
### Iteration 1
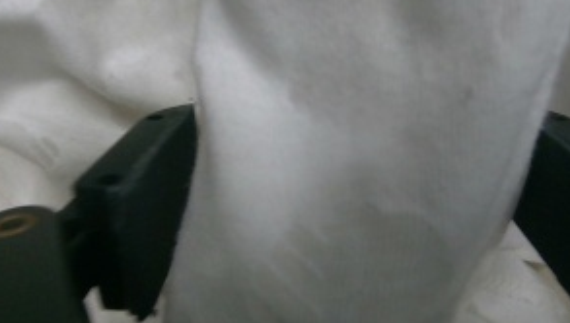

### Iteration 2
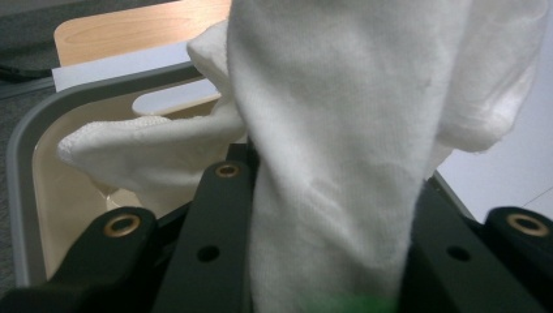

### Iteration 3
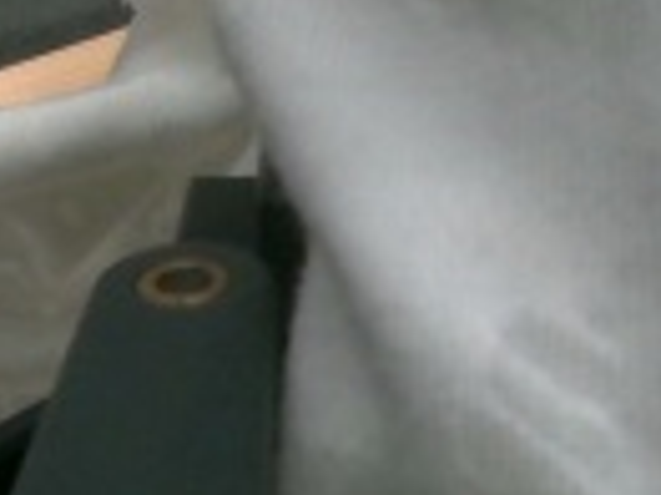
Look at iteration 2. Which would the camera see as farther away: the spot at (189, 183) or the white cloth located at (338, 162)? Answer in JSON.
{"result": "spot at (189, 183)"}
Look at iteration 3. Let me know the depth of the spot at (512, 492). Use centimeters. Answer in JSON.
{"result_cm": 6.0}
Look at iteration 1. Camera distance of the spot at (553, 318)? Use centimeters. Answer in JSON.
{"result_cm": 10.6}
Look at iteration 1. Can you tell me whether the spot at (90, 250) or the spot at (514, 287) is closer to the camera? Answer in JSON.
{"result": "spot at (90, 250)"}
